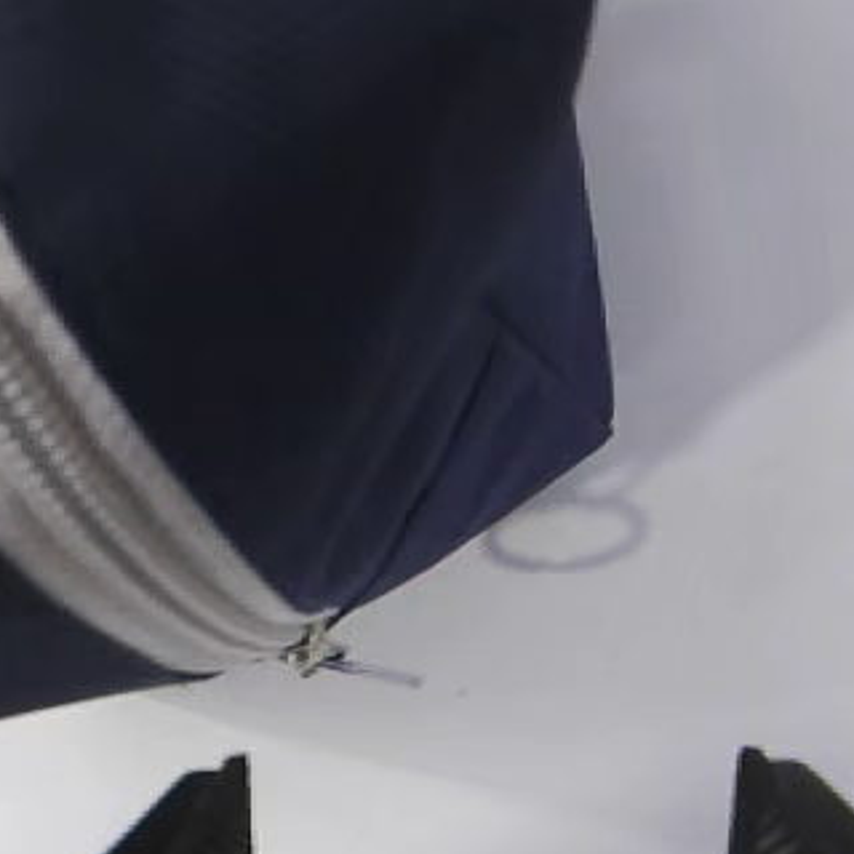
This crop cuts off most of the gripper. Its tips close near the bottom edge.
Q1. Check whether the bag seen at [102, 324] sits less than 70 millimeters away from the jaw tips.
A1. yes

